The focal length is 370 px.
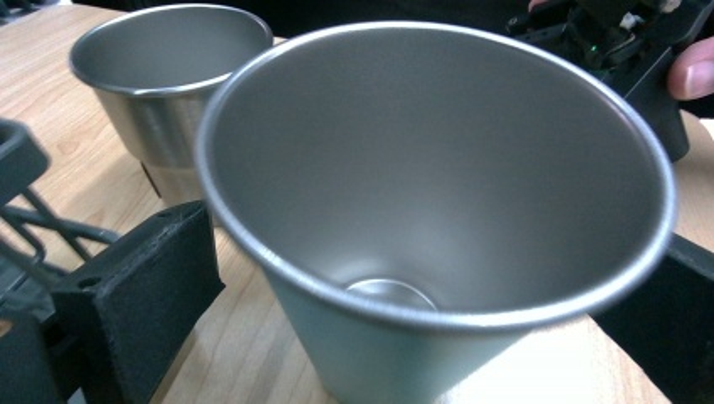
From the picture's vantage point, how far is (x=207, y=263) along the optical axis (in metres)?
0.083

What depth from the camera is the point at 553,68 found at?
0.283ft

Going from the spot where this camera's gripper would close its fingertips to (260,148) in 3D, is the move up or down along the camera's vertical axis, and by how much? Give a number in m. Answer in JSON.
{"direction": "up", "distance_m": 0.021}

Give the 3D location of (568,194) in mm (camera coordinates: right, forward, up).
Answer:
(50, 87, 2)

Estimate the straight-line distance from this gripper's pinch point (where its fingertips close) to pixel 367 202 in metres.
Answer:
0.017

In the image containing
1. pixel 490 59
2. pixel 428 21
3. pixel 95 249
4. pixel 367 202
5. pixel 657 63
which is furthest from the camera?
pixel 428 21

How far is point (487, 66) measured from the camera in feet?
0.313

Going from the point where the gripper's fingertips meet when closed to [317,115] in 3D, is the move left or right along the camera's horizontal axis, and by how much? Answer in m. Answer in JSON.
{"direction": "left", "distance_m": 0.020}

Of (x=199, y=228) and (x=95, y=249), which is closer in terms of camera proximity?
(x=199, y=228)

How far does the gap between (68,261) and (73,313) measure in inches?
6.07

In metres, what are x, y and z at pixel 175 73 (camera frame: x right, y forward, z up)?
(-0.093, 0.186, 0.066)

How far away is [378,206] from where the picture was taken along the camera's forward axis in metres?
0.130

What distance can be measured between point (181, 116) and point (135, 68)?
0.061 meters

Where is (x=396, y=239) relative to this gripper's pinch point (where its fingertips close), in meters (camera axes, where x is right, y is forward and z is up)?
(0.005, 0.026, -0.007)

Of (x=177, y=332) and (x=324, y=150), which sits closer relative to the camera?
(x=177, y=332)

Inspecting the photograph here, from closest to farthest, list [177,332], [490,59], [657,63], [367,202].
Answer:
1. [177,332]
2. [490,59]
3. [367,202]
4. [657,63]

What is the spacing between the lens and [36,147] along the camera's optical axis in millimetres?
80

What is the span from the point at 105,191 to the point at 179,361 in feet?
0.384

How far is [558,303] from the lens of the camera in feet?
0.148

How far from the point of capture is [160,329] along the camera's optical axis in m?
0.068

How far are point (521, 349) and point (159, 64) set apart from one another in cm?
21.3

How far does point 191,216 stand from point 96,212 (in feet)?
0.519

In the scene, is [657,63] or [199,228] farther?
[657,63]

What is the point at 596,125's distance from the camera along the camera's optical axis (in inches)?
3.14

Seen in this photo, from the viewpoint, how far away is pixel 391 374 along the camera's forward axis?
0.068 metres

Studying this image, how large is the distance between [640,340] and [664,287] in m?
0.013

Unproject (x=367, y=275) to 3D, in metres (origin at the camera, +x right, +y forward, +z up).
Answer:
(0.004, 0.151, -0.030)
